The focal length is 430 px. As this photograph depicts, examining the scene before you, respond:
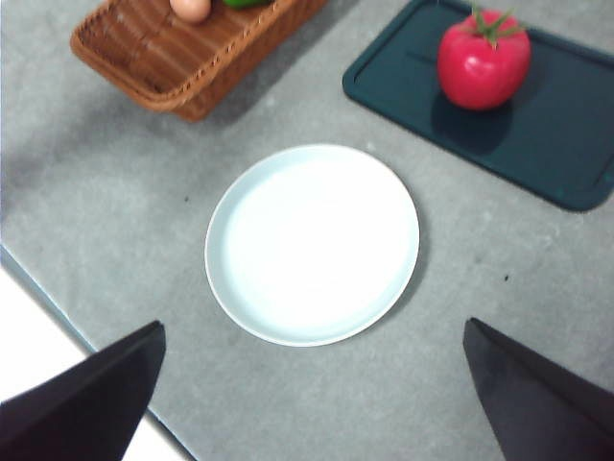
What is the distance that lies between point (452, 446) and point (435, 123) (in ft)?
0.905

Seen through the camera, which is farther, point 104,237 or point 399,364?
point 104,237

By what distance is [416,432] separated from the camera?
1.020 ft

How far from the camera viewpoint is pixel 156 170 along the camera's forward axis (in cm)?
45.7

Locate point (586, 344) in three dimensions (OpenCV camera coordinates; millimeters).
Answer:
(197, 83, 314)

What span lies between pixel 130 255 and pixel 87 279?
1.80 inches

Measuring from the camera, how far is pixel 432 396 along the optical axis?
0.319 metres

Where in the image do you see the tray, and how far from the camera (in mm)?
[556,125], 389 mm

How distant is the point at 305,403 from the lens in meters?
0.332

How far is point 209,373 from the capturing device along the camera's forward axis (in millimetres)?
356

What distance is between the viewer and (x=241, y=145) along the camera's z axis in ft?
1.477

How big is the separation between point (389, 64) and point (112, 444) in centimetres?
43.8

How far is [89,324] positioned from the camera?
39.5 centimetres

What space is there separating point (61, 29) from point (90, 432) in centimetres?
66.7

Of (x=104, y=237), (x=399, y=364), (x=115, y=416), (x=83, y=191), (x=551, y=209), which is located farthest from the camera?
(x=83, y=191)

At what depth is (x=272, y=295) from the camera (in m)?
0.369

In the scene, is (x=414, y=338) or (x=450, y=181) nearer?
(x=414, y=338)

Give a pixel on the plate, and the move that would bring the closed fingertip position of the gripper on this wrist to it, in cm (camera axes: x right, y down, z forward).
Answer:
(312, 243), offset (-0.3, -1.7, 26.0)

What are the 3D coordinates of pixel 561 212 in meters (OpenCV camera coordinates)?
(0.203, -0.014, 0.358)
